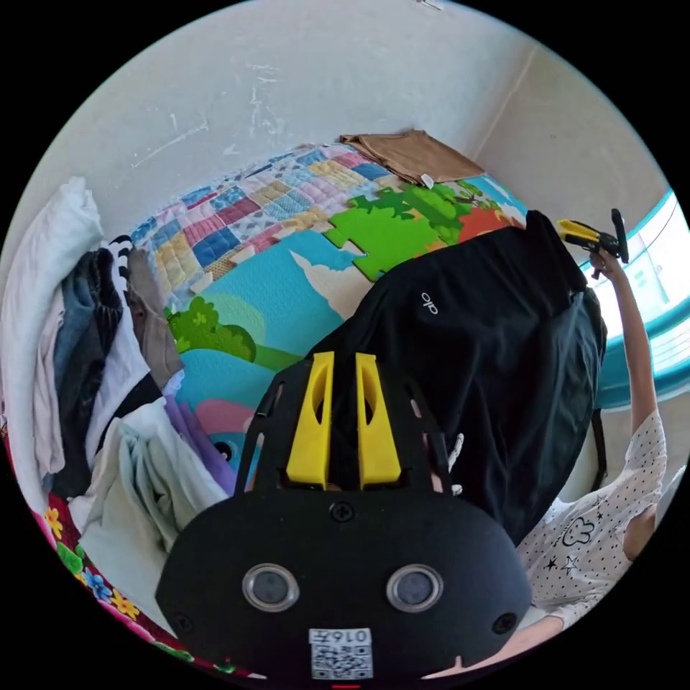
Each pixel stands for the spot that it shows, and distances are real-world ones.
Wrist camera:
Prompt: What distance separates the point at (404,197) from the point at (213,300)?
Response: 43.4cm

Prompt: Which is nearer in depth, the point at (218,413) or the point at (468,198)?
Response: the point at (218,413)

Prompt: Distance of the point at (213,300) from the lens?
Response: 26.0cm

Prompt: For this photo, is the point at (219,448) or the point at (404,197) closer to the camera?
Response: the point at (219,448)

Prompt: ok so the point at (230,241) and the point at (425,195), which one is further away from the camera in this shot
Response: the point at (425,195)

